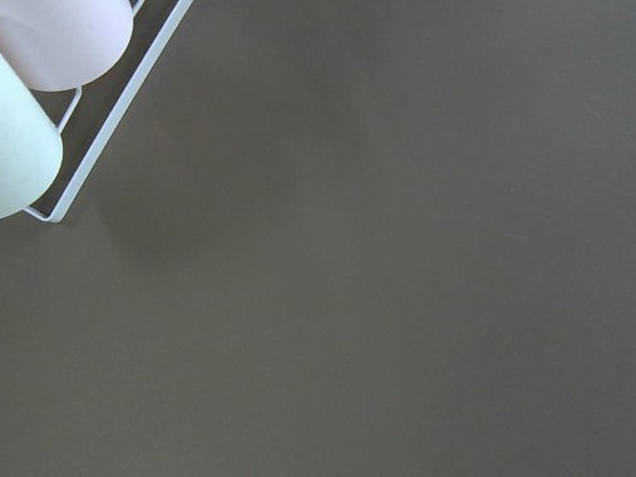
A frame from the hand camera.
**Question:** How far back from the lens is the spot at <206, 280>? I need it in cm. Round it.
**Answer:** 38 centimetres

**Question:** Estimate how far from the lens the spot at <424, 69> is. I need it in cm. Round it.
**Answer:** 38 centimetres

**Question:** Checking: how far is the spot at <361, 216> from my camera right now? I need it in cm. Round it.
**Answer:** 38 centimetres

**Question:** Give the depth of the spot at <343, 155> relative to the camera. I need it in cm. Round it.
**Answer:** 38 centimetres

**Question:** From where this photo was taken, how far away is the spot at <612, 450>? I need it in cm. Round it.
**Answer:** 36 centimetres

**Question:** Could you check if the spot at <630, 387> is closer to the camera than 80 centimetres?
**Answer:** Yes

